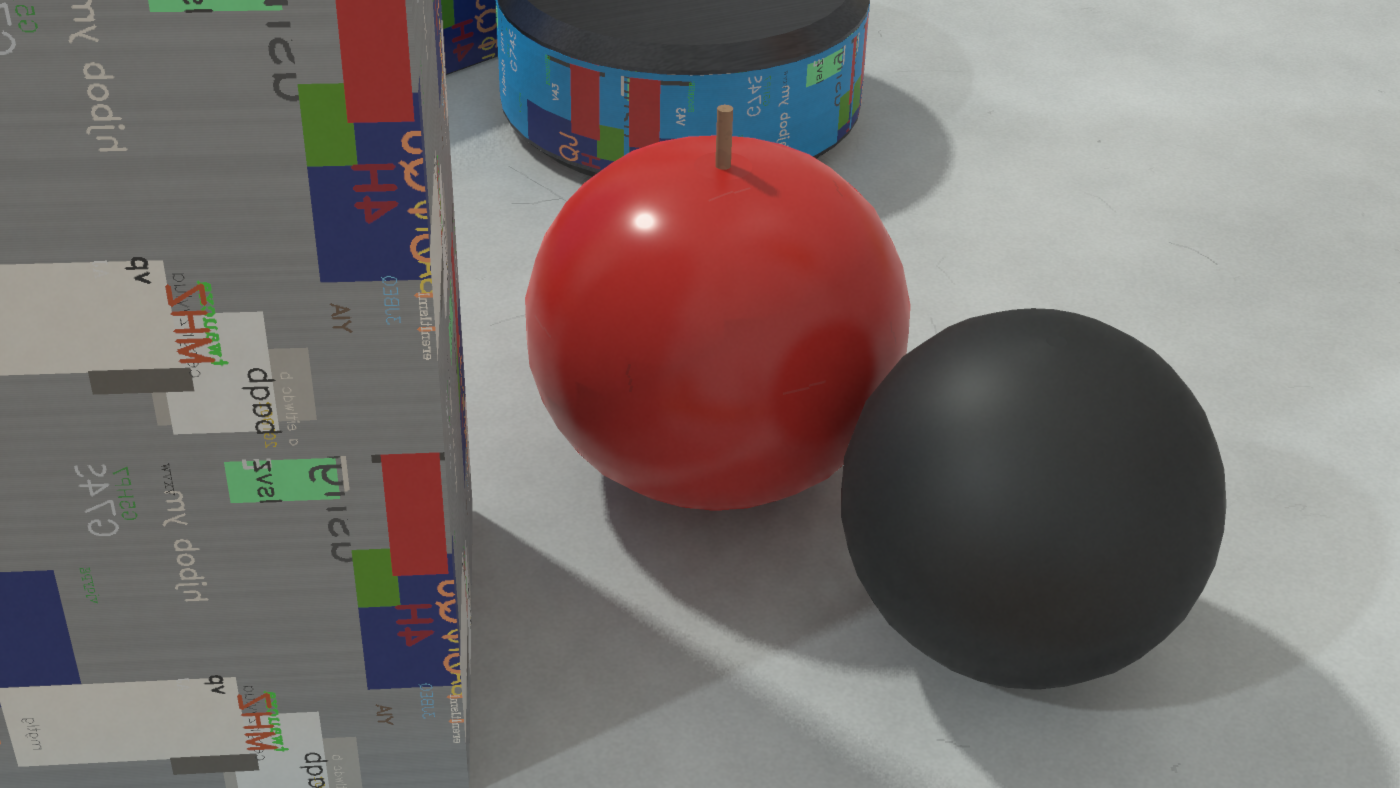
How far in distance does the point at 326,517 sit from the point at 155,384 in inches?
1.10

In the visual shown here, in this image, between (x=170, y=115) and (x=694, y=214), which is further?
(x=694, y=214)

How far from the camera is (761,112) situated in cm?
39.1

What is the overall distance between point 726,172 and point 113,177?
0.113 m

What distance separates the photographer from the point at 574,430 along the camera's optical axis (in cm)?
29.5

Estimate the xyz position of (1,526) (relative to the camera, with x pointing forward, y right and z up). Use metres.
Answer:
(0.225, -0.086, -0.016)

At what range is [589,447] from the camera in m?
0.295

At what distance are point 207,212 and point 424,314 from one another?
0.089 ft

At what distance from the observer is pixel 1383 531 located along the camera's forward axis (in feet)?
1.031

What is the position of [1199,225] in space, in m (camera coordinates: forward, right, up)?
(0.396, 0.109, 0.037)

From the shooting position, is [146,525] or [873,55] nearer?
[146,525]

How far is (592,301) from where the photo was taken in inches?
11.12

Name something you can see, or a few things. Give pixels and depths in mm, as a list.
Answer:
- ball (1033,498): 246 mm

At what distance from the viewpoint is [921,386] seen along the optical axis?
26.0 centimetres

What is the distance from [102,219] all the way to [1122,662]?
0.498 ft

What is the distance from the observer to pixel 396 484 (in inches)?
8.94

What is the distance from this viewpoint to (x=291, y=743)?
0.252m

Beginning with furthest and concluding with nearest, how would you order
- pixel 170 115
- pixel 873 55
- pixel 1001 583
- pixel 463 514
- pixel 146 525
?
pixel 873 55 → pixel 463 514 → pixel 1001 583 → pixel 146 525 → pixel 170 115
